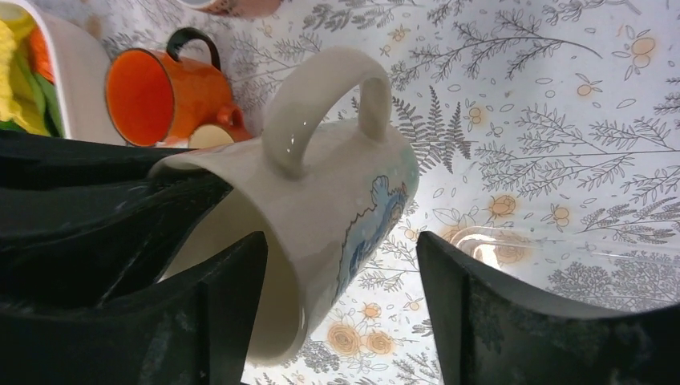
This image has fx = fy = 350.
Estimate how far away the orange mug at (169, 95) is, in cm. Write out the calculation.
Physical size ≈ 11.3 cm
Opposite edges: (111, 118), (223, 75)
Apparent size = √((223 - 111)² + (118 - 75)²) = 120 px
Distance from the camera = focal length · physical size / apparent size = 350 · 11.3 / 120 = 33.0 cm
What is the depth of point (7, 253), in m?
0.09
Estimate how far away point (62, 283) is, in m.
0.11
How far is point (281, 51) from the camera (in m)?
0.34
